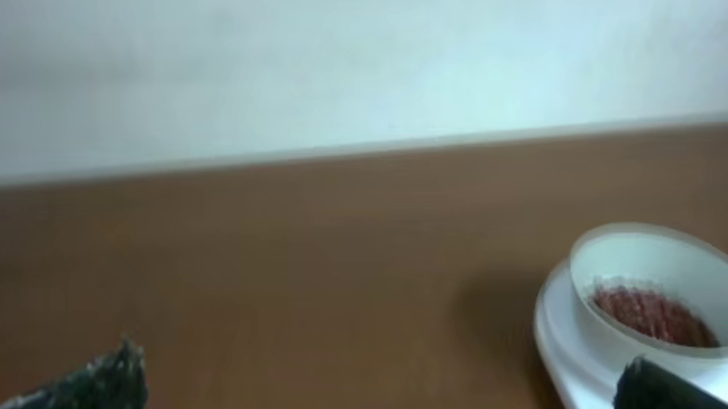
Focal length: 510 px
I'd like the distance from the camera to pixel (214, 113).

around 623 mm

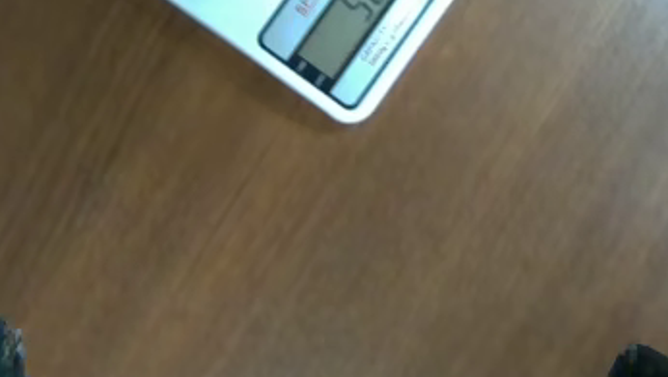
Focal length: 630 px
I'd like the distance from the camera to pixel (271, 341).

around 307 mm

